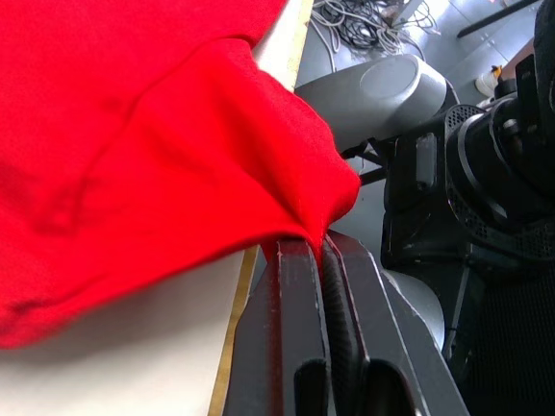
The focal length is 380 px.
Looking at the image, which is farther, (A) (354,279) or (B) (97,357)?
(B) (97,357)

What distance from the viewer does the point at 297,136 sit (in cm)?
10.9

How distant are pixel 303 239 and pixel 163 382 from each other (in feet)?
0.244

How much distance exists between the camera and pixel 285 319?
63 mm

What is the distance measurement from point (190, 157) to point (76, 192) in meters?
0.039

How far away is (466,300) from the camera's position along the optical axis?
25.5 cm

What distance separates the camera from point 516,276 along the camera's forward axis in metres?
0.261

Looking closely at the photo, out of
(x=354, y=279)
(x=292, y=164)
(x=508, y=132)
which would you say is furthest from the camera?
(x=508, y=132)

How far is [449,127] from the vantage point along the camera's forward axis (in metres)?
0.288

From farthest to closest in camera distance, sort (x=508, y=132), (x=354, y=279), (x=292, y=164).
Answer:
(x=508, y=132)
(x=292, y=164)
(x=354, y=279)

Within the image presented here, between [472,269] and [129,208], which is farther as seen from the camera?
[472,269]

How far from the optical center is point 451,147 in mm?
269

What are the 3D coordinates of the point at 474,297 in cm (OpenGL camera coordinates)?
(13.7, -6.2, -26.2)

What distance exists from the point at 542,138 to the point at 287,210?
0.177 metres

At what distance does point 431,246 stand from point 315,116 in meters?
0.179

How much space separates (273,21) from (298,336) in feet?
0.574

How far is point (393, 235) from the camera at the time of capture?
30.8cm

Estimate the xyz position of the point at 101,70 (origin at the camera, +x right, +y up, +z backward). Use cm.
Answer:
(-6.5, 5.1, -13.8)

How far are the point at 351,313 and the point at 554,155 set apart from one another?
0.195 metres

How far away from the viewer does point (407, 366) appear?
57 mm

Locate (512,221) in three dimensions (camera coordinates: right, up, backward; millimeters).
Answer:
(152, -9, -245)

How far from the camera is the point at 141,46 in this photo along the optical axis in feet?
0.473
